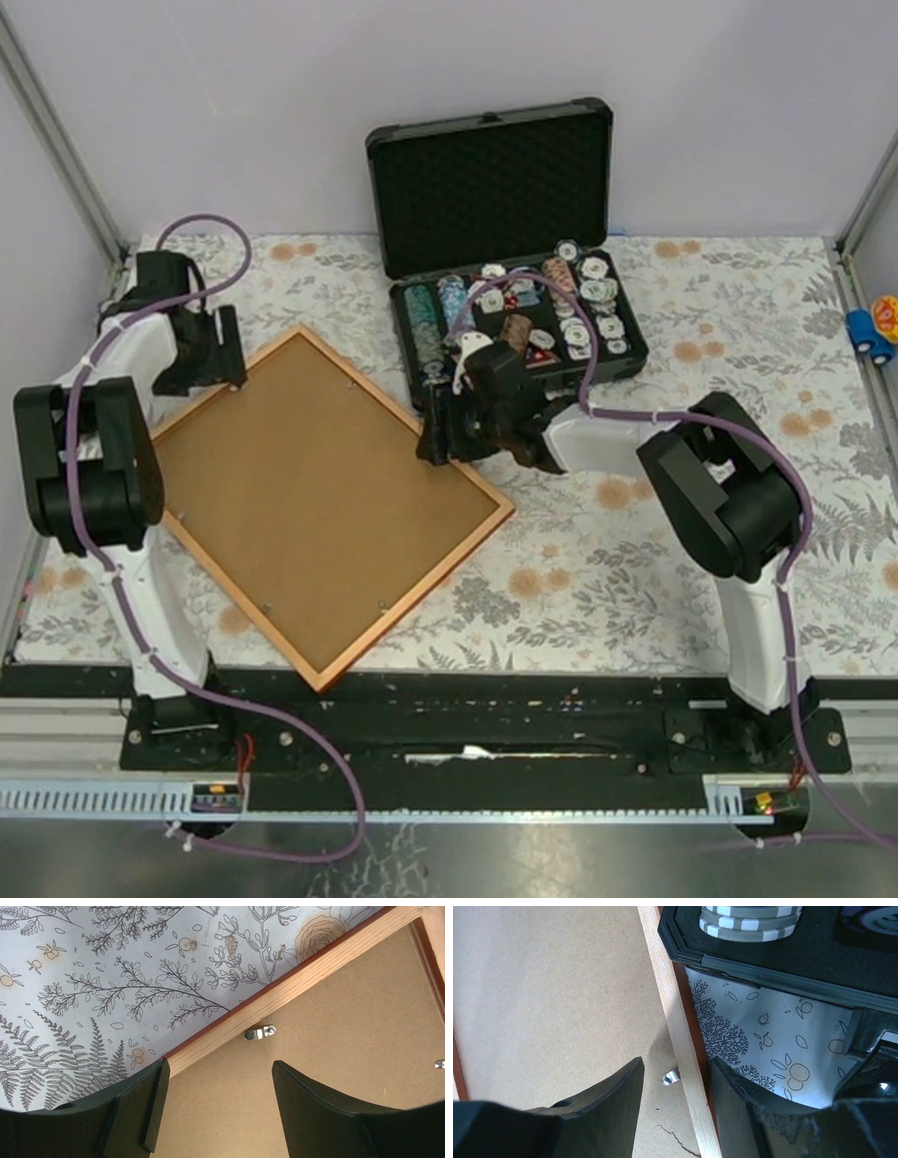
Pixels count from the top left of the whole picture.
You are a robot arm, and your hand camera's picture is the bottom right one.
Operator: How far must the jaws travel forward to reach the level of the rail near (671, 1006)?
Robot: Something like 2 cm.
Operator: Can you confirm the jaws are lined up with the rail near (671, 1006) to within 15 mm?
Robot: nope
